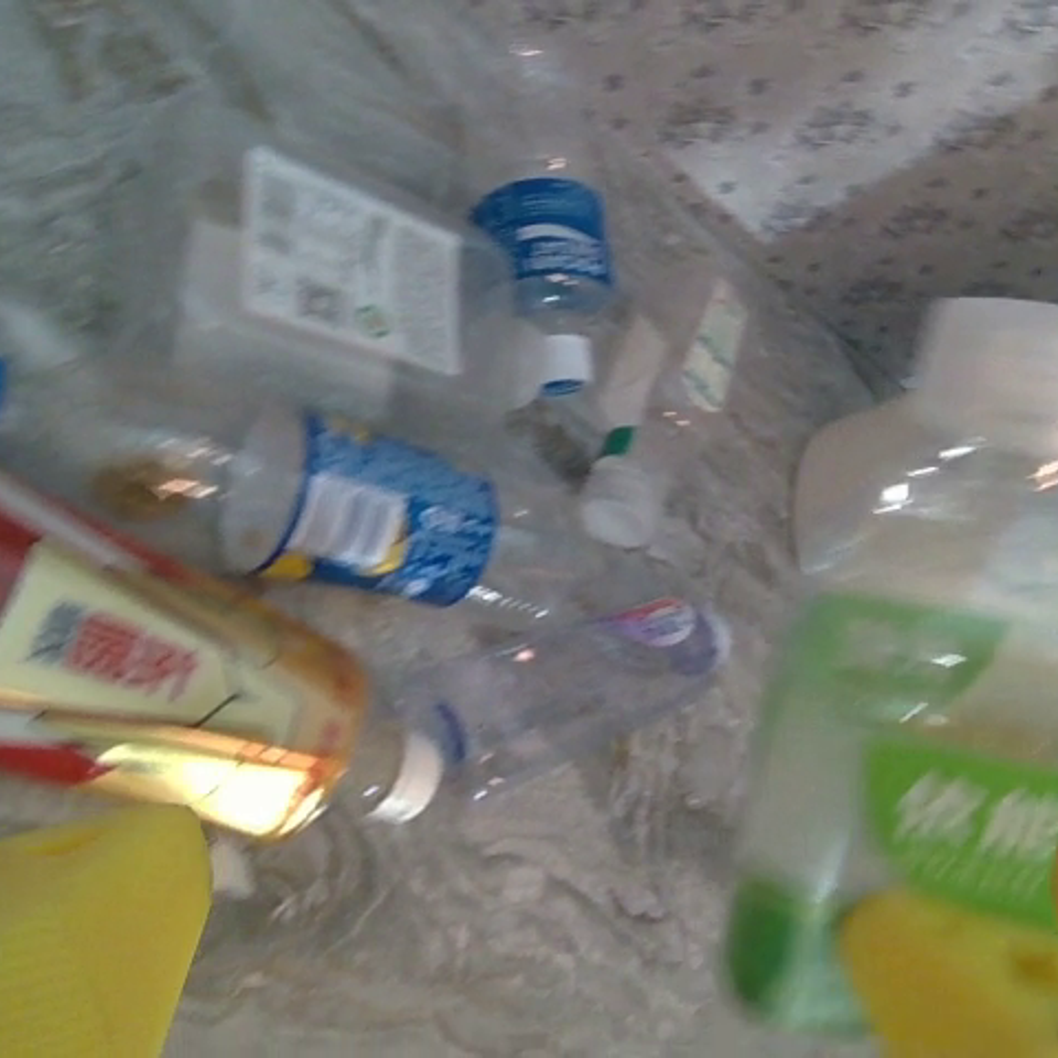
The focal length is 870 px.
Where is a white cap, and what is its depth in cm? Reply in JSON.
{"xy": [618, 505], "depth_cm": 40.9}
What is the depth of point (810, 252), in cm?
65.9
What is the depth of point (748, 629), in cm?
53.5
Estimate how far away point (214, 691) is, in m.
0.227
